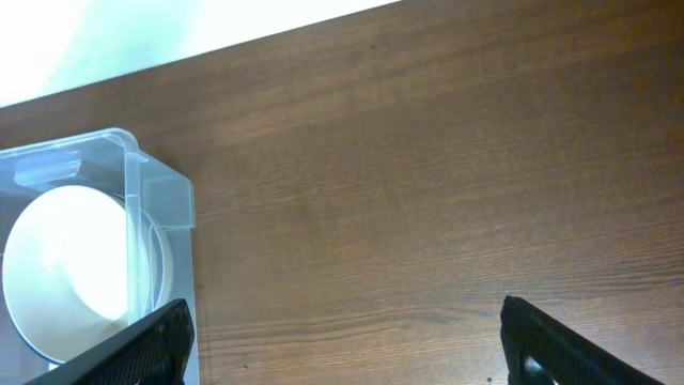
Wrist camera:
The gap between the jaw tips and the container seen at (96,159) is about 41 centimeters.
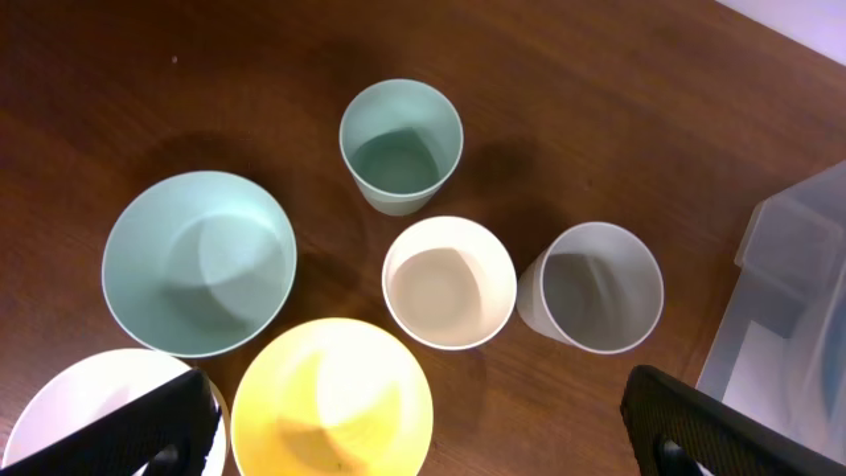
The gap between the jaw tips and the teal cup seen at (201,246) is about 28 centimeters.
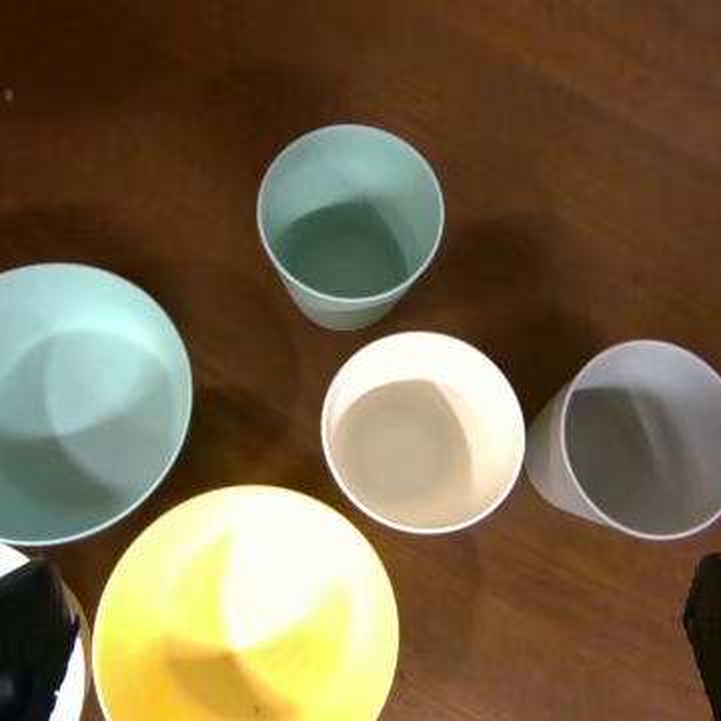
The gap between the jaw tips and the white cup seen at (421,413) is about 24 centimeters.
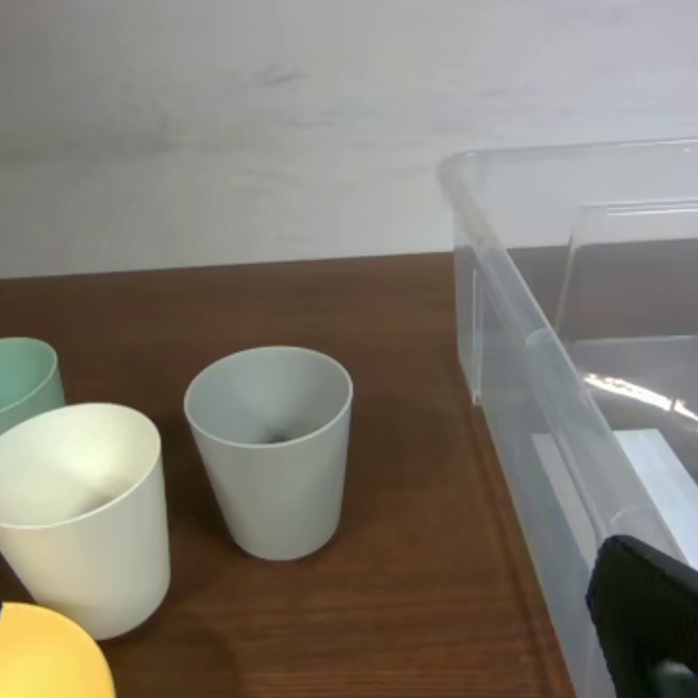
The gap between the jaw tips and the white cup seen at (66,501) is about 24 centimeters.
